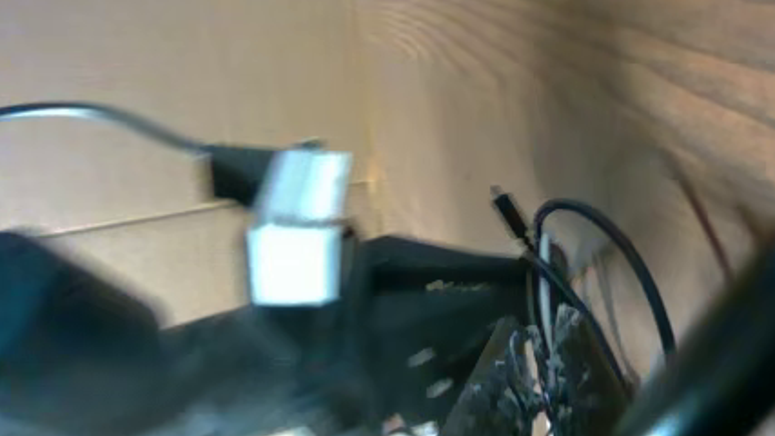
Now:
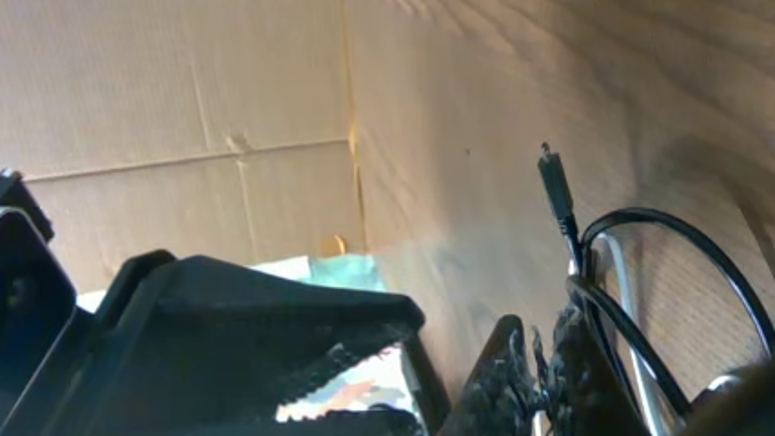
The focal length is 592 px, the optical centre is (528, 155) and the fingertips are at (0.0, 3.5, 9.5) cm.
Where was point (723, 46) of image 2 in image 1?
[638, 62]
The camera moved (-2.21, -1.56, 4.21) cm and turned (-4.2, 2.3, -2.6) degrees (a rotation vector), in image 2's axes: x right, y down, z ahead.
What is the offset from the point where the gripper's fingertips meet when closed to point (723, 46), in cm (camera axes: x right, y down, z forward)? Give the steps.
In image 1: (638, 62)
Lens distortion: small
Corrected for the turn = (638, 62) rotated by (4.2, -2.3, 2.6) degrees = (620, 22)
Parallax in x = 620 - 723 = -103 px
Pixels from centre = 620 - 528 = 92 px
Depth = (focal length * move right - pixels from centre * move ahead) / parallax = (592 * (-2.21) - 92 * 4.21) / (-103) = (-1308.32 - 387.32) / (-103) = -1695.64 / (-103) = 16.5 cm
Right of the camera = (x - centre x) * depth / focal length = (723 - 528) * 16.5 / 592 = 5.4 cm
Down from the camera = (y - centre y) * depth / focal length = (46 - 155) * 16.5 / 592 = -3.0 cm
Offset = (right, down, depth) - fingertips = (5.4, -3.0, 16.5) - (0.0, 3.5, 9.5) = (5.4, -6.5, 7.0) cm
Between the fingers? no
